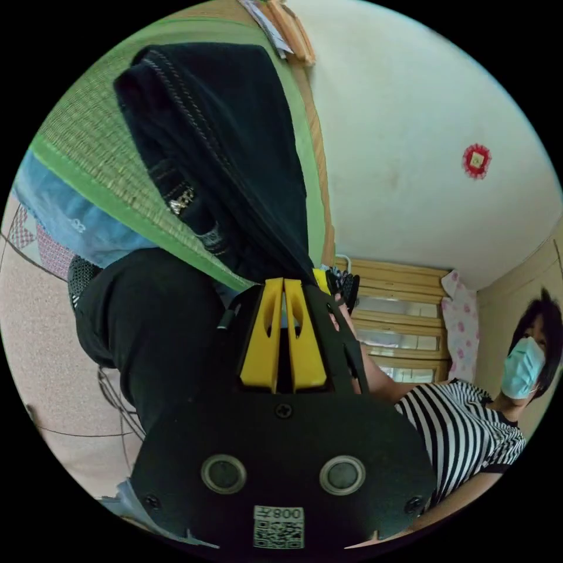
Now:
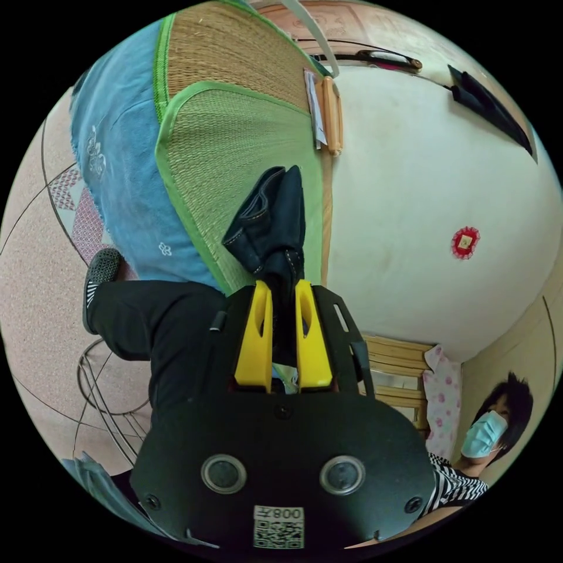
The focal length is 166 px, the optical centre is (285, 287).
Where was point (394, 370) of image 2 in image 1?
[411, 298]
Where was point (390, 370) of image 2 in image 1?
[407, 298]
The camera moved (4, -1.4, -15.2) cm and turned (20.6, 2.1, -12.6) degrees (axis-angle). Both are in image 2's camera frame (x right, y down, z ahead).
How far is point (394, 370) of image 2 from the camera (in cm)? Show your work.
In image 1: (411, 298)
Lens distortion: too large to triangulate
Depth ≈ 235.5 cm
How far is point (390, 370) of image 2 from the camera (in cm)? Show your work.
In image 1: (407, 298)
Lens distortion: too large to triangulate
Depth ≈ 237.8 cm
